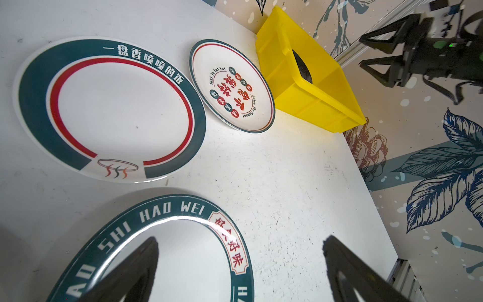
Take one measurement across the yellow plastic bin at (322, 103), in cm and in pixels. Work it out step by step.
True size ≈ 39.7 cm
Edge pixels: (256, 35), (350, 128)
Size in pixels = sqrt((350 - 256)^2 + (128 - 35)^2) = 132 px
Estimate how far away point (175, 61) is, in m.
0.289
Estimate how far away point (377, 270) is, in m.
0.424
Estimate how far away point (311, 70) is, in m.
0.627
